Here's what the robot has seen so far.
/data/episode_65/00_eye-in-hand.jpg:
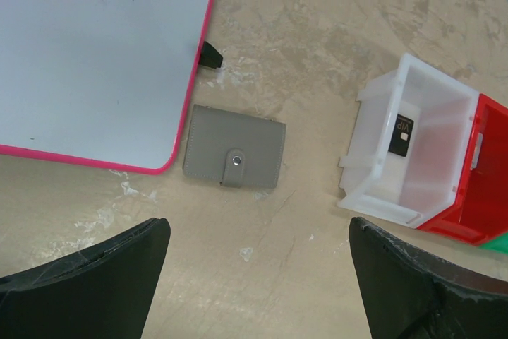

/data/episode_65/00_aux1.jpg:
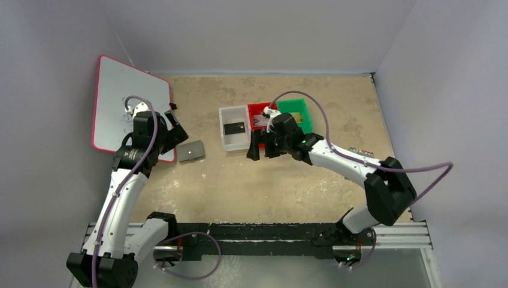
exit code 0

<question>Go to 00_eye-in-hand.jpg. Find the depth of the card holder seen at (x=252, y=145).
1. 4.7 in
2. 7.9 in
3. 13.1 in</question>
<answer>3.</answer>
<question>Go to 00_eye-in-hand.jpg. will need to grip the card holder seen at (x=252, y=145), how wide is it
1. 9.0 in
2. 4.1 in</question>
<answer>2.</answer>
